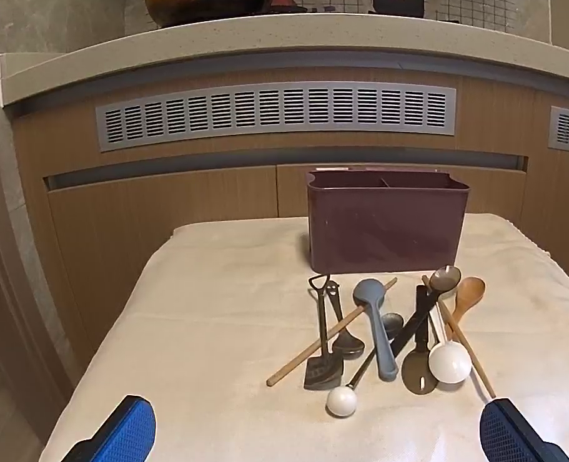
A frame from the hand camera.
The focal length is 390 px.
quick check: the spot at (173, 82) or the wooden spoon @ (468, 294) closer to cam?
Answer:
the wooden spoon @ (468, 294)
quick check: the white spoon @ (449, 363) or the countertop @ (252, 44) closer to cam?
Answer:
the white spoon
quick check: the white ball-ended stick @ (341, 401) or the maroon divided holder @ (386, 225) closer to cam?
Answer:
the white ball-ended stick
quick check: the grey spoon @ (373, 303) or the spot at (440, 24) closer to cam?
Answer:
the grey spoon @ (373, 303)
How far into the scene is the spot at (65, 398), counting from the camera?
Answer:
0.687 meters
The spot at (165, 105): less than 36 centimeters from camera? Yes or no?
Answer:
no
